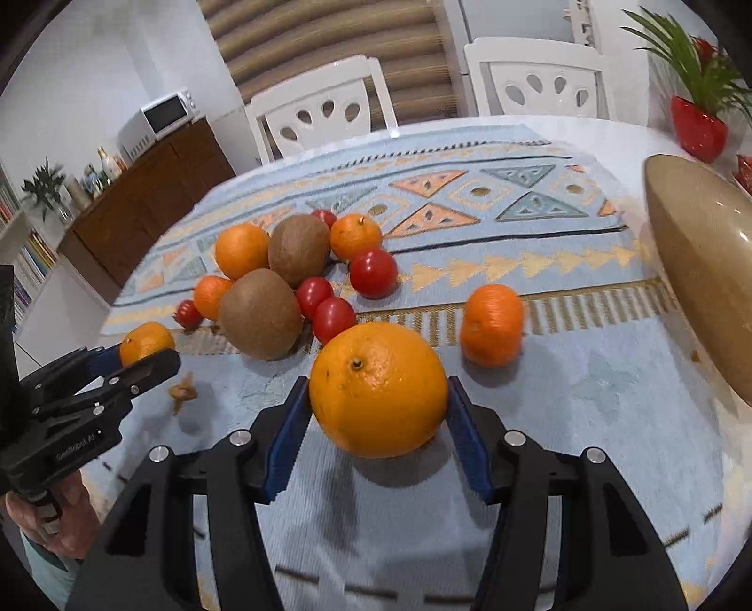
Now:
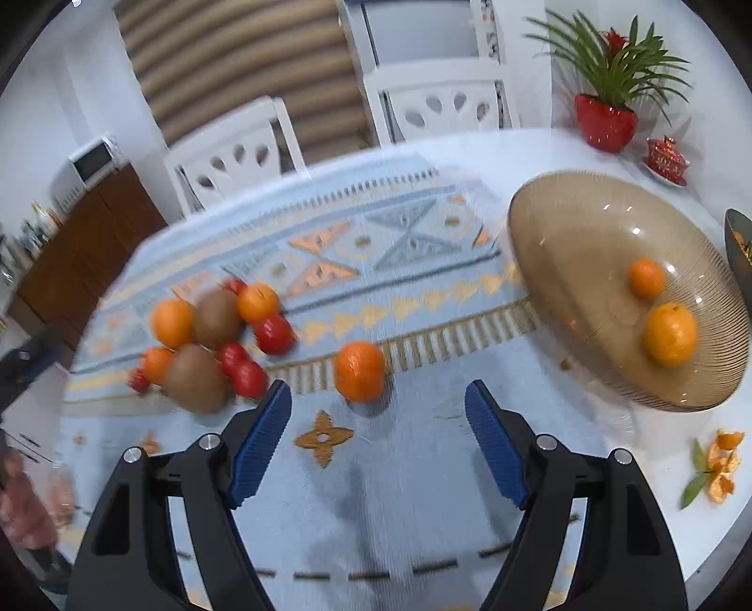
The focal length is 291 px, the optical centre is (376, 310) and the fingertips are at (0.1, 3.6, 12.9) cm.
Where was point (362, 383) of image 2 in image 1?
[503, 337]
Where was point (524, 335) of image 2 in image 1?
[658, 317]
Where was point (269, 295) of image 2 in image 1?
[372, 227]
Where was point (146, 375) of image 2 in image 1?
[197, 307]
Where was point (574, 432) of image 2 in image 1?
[699, 436]
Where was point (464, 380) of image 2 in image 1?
[603, 356]
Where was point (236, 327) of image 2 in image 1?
[323, 262]
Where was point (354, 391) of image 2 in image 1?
[488, 347]
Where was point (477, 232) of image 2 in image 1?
[601, 204]
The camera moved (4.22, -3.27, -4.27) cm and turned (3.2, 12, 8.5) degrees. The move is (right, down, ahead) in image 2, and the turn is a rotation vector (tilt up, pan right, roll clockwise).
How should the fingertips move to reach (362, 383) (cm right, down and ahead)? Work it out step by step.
In image 1: (503, 337)
Lens distortion: too large to triangulate
Depth ≈ 17.6 cm
Right of the camera = (x − centre x) × depth ÷ focal length = (362 − 376) × 17.6 ÷ 291 = -0.8 cm
Down from the camera = (y − centre y) × depth ÷ focal length = (383 − 310) × 17.6 ÷ 291 = 4.4 cm
Offset = (right, down, depth) − fingertips = (-0.8, 4.4, 17.6) − (0.1, 3.6, 12.9) = (-0.9, 0.8, 4.7) cm
Would closing now pinch that exact spot? no
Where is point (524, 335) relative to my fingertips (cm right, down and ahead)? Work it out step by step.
In image 1: (658, 317)
Lens distortion: too large to triangulate
Depth ≈ 20.1 cm
Right of the camera ≈ 11.2 cm
Down from the camera ≈ 1.9 cm
Offset = (right, down, depth) − fingertips = (11.2, 1.9, 20.1) − (0.1, 3.6, 12.9) = (11.1, -1.7, 7.2) cm
Would closing now pinch that exact spot? no
